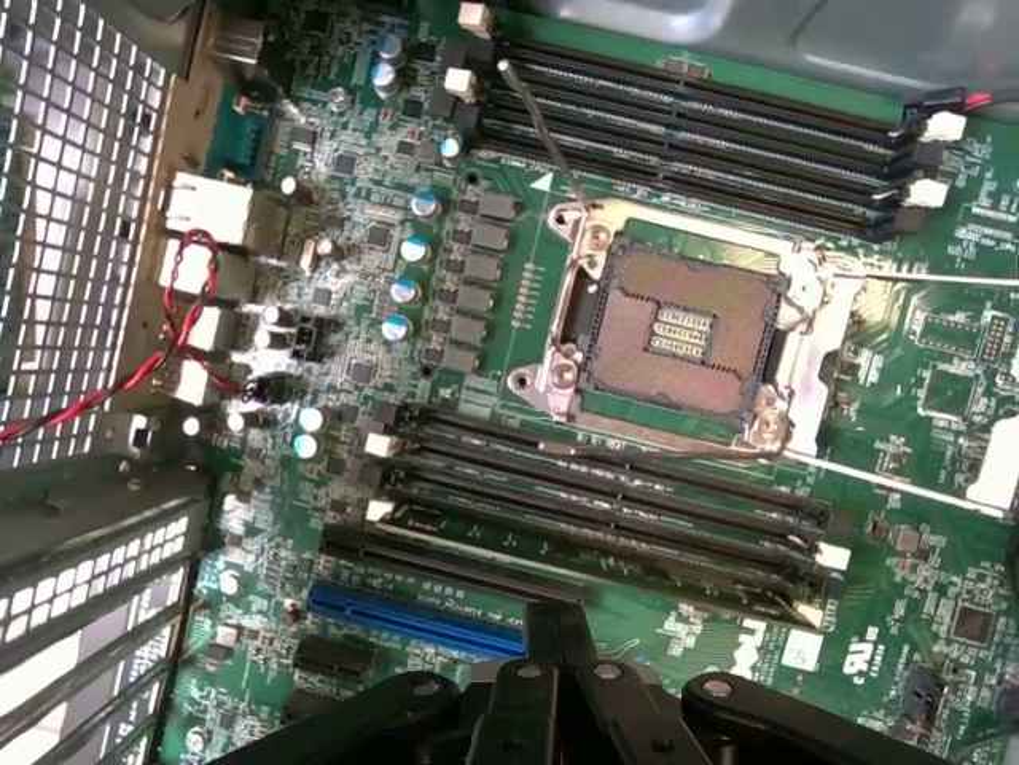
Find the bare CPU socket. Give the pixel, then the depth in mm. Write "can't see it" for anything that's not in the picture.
[685, 337], 210 millimeters
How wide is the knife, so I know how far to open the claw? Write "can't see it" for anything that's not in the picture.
can't see it
